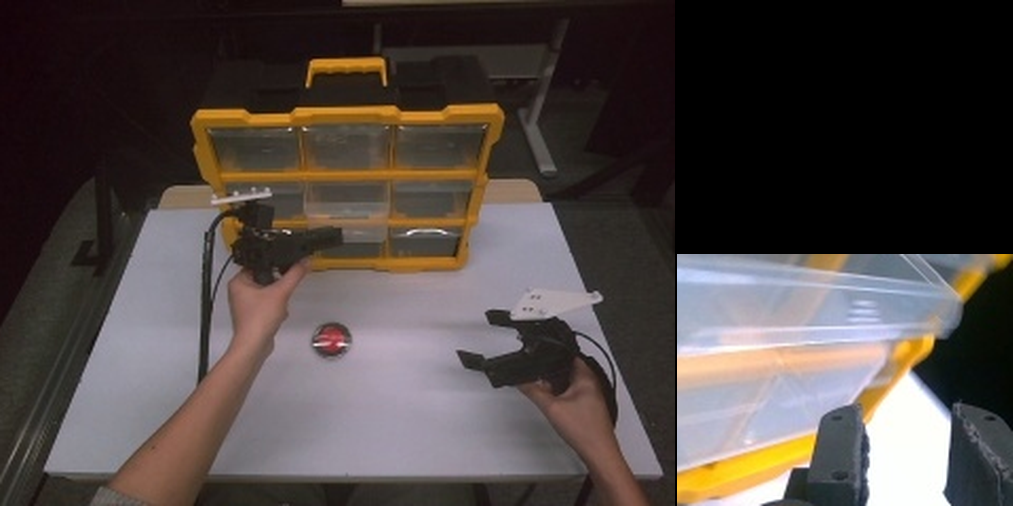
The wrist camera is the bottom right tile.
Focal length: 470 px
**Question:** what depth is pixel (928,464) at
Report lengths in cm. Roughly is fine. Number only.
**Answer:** 44

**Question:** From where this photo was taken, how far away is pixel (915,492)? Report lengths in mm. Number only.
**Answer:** 403

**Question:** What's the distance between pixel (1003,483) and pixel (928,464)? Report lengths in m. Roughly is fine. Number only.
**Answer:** 0.38

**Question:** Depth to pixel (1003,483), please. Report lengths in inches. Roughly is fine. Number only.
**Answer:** 3

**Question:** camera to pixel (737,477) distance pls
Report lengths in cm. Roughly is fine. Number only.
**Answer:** 29

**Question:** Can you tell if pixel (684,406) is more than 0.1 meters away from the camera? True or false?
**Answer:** True.

